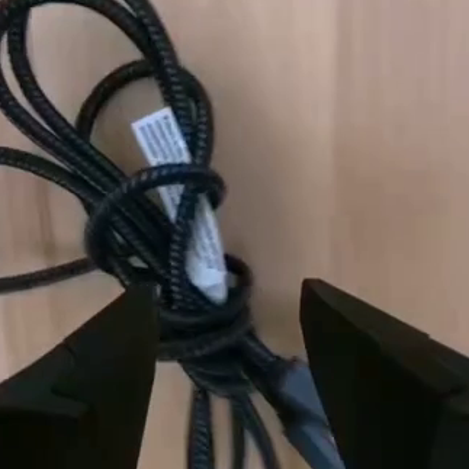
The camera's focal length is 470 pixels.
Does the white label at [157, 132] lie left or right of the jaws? left
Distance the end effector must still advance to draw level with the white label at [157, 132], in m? 0.028
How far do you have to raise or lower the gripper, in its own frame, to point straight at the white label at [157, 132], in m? up 0.035
